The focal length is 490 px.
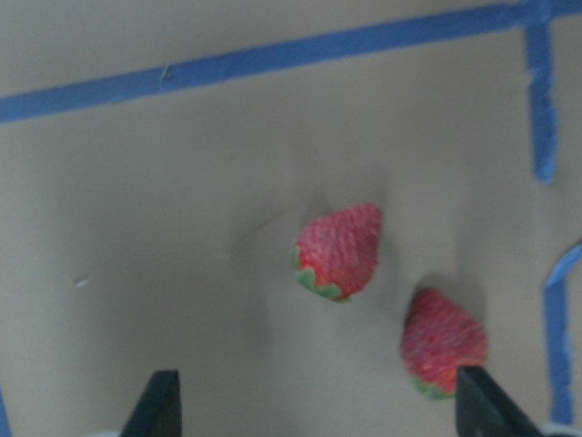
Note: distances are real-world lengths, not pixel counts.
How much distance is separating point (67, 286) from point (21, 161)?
54mm

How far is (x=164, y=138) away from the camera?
0.613 ft

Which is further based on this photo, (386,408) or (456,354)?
(386,408)

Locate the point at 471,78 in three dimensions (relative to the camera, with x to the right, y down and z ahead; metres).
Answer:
(0.068, -0.052, 0.182)

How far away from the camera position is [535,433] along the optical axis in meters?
0.114

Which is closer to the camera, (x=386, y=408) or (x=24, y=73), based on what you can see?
(x=24, y=73)

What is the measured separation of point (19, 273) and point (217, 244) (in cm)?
8.3

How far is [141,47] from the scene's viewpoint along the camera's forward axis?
182mm

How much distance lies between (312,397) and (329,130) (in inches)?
4.33

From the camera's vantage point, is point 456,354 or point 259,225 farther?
point 259,225

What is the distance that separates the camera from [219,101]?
0.605ft

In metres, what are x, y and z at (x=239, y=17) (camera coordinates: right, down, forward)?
(-0.019, -0.075, 0.179)

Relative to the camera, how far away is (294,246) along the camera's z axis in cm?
19.1

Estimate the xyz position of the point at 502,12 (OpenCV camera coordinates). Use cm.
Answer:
(7.7, -7.6, 17.8)

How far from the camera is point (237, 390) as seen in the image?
8.00 inches

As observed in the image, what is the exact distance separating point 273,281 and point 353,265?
1.40 inches

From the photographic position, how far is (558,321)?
0.197 m

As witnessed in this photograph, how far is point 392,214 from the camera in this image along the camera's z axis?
191 millimetres

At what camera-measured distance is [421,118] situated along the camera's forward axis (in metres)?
0.184

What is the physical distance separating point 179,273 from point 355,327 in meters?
0.075

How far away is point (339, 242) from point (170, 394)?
0.078 metres
